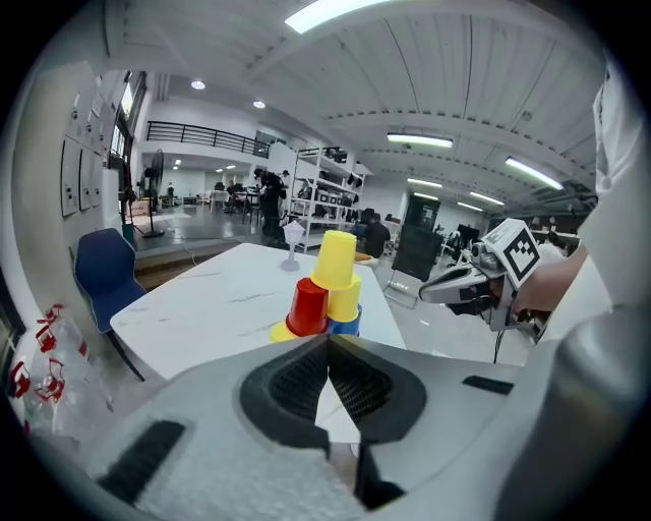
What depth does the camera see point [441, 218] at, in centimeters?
Approx. 455.8 cm.

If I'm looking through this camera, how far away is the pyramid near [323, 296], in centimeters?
Approx. 22.0 cm.

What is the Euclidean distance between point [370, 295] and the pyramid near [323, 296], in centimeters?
Approx. 35.8 cm.

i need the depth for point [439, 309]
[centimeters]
Approx. 187.7 cm.

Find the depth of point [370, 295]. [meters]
Approx. 0.531 m.

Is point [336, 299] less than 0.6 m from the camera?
Yes.

